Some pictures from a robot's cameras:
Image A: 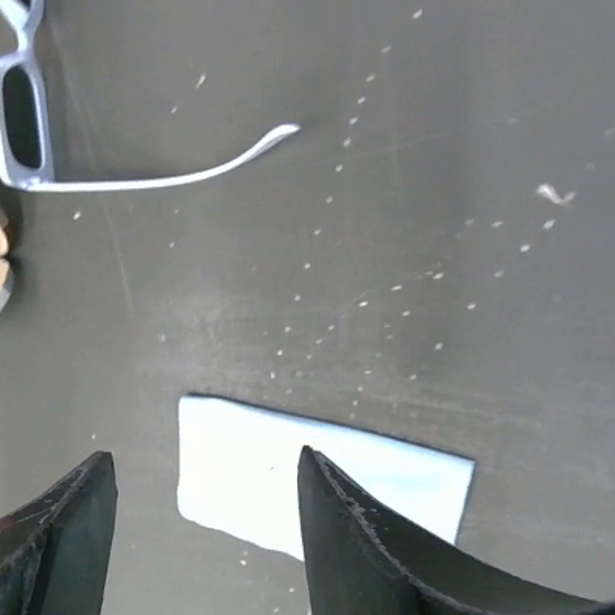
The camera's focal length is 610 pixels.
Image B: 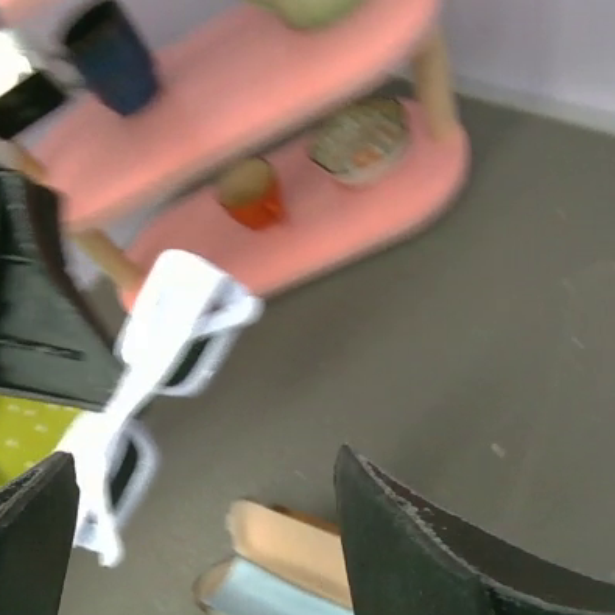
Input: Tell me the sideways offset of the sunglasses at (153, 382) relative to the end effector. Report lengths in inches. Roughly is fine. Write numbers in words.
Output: Left by one inch.
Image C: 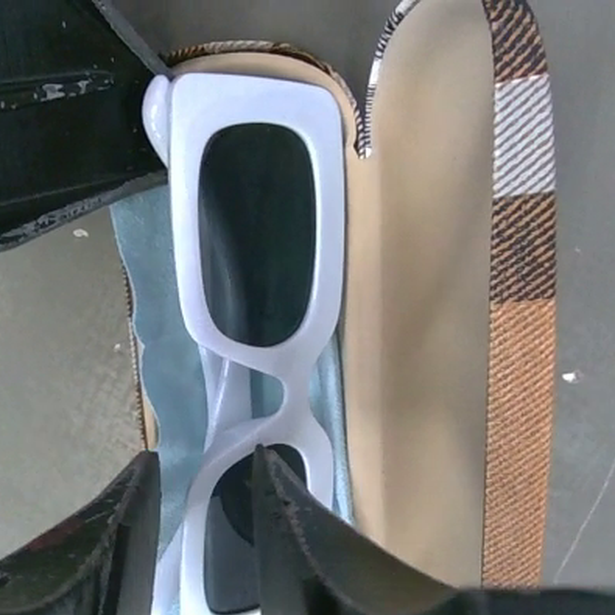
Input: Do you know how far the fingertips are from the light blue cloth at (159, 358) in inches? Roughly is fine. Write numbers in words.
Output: One inch.
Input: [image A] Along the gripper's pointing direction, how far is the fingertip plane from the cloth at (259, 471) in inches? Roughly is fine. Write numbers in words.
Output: Three inches.
